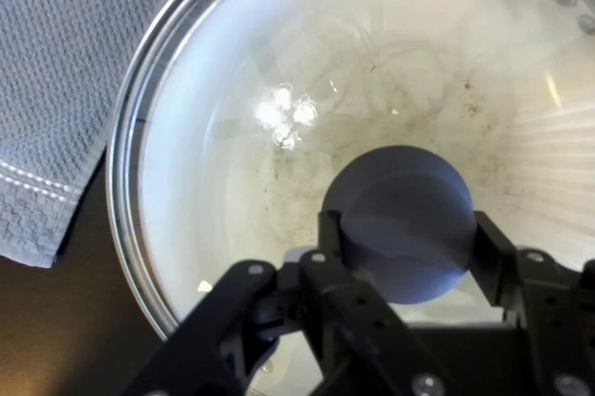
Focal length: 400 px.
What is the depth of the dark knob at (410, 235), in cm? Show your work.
True size ≈ 6.3 cm
Endpoints: (374, 150), (437, 296)
Size in pixels = √((437 - 374)² + (296 - 150)²) = 159 px
Distance = focal length × true size / size in pixels = 400 × 6.3 / 159 = 15.8 cm
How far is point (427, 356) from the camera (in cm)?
7.6
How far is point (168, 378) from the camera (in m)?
0.079
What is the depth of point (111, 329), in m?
0.295
